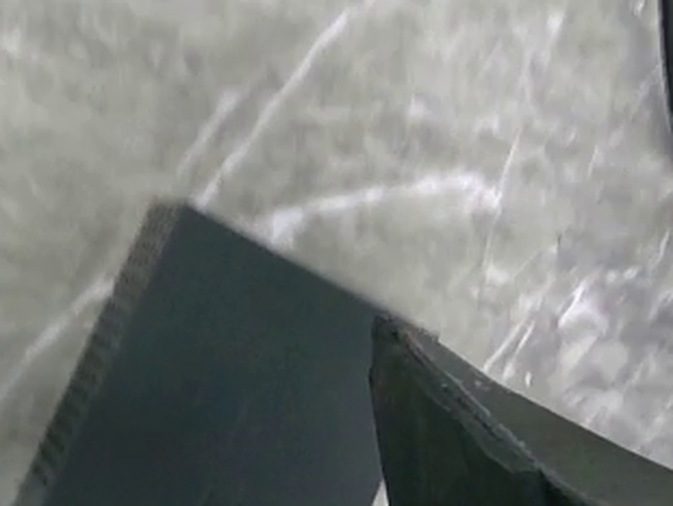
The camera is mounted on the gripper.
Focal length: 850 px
Prompt: What's the extra depth of the point at [53, 272] beyond the point at [420, 437]? A rough figure will do.
Response: 12 centimeters

Prompt: is the point at [27, 374] closer than 11 centimeters to the camera
Return a boolean.
Response: False

Prompt: Estimate the distance from the camera to the point at [107, 94]. A rough figure will do.
Response: 24 centimeters

Prompt: I'd like the distance from the camera to the point at [187, 196]. A rough figure will do.
Response: 26 centimeters

